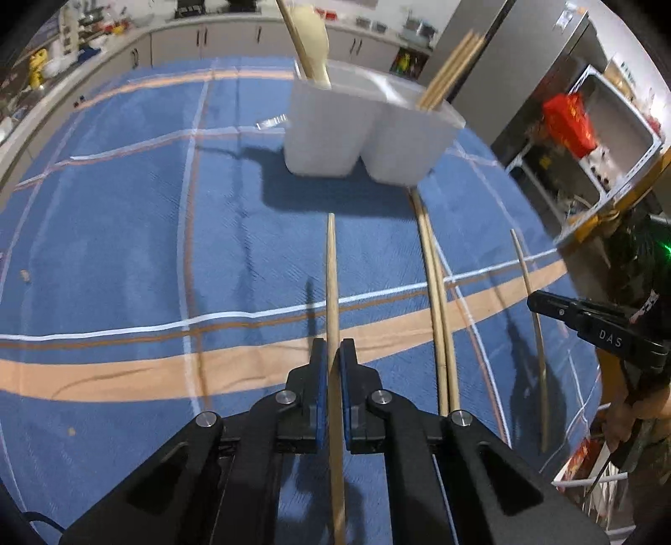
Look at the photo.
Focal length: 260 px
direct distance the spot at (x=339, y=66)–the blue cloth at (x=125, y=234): 235 mm
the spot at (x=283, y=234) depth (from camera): 190 mm
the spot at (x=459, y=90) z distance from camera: 1201 mm
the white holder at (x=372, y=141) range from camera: 206 mm
